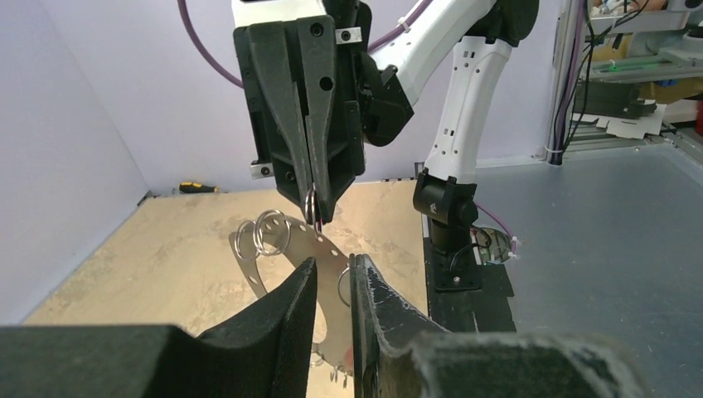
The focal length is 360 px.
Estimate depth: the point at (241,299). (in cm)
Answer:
About 59.0 centimetres
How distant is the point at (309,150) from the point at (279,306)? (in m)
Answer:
About 0.104 metres
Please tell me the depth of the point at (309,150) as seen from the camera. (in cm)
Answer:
About 18.0 centimetres
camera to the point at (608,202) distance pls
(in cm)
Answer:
About 64.5 centimetres
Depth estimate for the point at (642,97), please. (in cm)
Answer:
About 96.1 centimetres
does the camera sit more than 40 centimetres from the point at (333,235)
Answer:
Yes
